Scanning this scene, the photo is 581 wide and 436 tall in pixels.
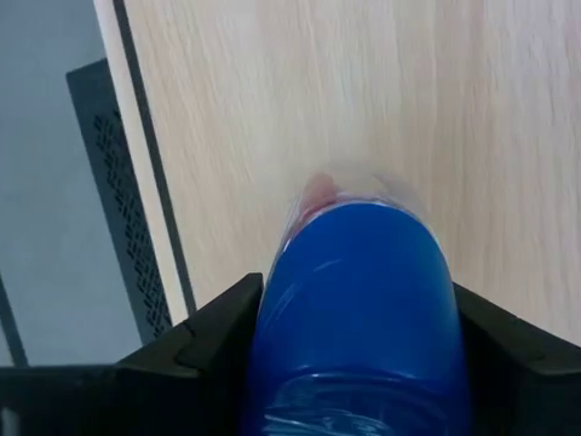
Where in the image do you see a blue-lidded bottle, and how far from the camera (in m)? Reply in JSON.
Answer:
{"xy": [354, 317], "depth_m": 0.069}

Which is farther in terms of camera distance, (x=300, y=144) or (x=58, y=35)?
(x=58, y=35)

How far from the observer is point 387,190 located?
157 millimetres

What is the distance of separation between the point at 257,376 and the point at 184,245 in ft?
0.403

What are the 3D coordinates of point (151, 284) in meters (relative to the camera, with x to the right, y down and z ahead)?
(-0.200, 0.096, 0.569)

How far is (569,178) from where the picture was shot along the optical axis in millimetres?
139

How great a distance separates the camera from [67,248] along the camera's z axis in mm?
1296

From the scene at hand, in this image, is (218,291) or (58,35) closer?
(218,291)

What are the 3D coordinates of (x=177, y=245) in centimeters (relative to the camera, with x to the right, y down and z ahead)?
(-5.5, 1.3, 19.1)

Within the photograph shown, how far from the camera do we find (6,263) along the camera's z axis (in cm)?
138.7

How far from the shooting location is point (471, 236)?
0.499ft

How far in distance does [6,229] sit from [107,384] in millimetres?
1639

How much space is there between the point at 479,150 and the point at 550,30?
0.150ft

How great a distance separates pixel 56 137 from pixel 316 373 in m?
1.410

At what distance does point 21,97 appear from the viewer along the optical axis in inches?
49.16

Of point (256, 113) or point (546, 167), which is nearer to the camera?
point (546, 167)

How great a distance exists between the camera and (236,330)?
0.074m

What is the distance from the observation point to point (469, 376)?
7.0 cm
